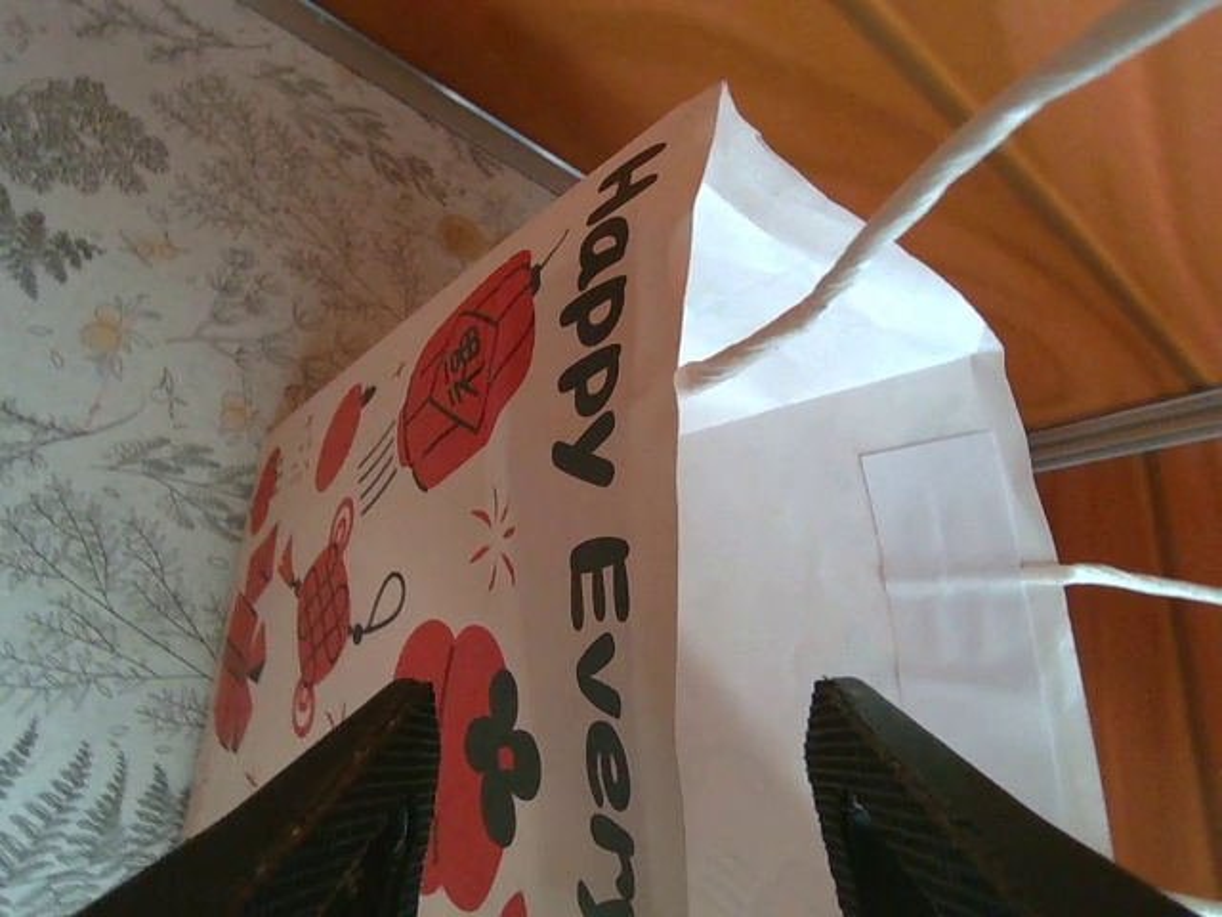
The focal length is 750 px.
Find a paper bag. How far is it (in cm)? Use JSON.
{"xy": [472, 524], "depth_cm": 14.8}
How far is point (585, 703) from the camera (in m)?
0.111
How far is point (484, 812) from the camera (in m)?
0.130
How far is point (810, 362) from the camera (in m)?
0.218
